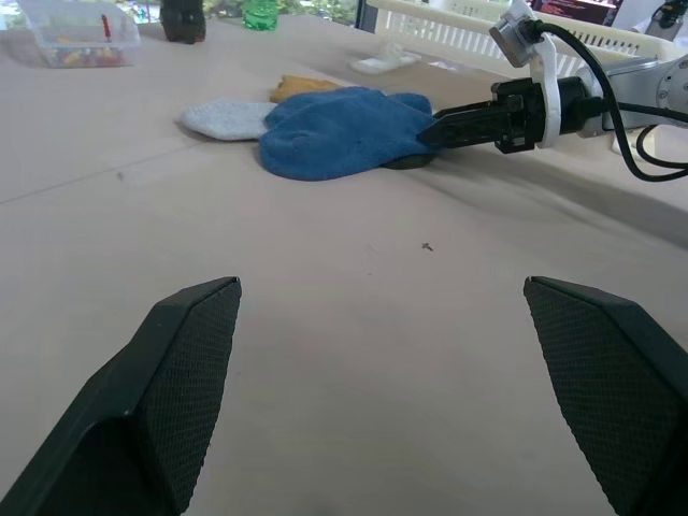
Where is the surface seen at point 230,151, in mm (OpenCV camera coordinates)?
(-91, -89, 346)

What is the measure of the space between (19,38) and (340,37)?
483mm

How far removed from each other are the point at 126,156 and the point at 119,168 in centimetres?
1.9

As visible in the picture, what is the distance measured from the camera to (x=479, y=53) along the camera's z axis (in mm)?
480

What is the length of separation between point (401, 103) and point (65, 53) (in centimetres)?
35.5

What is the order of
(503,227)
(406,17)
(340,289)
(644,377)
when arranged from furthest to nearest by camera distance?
1. (406,17)
2. (503,227)
3. (340,289)
4. (644,377)

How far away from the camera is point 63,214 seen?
0.810 feet

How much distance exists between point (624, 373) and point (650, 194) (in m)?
0.406

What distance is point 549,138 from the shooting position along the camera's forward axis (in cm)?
32.5

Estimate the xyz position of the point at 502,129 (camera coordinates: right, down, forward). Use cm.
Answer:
(12.7, -10.4, 33.6)

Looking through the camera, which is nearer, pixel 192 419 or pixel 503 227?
pixel 192 419

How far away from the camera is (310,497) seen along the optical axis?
0.406ft

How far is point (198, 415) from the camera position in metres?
0.075

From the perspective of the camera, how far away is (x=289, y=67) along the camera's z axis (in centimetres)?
56.7

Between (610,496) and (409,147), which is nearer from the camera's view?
(610,496)

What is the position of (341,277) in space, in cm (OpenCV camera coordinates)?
(-0.1, 1.0, 23.5)

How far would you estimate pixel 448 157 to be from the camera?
0.394m

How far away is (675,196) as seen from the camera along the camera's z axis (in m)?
0.389

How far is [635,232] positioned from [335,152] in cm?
24.3

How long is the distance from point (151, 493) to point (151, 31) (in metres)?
0.721

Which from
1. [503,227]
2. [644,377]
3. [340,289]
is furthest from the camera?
[503,227]

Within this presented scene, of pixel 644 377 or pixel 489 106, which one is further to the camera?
pixel 489 106

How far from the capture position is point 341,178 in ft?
1.098
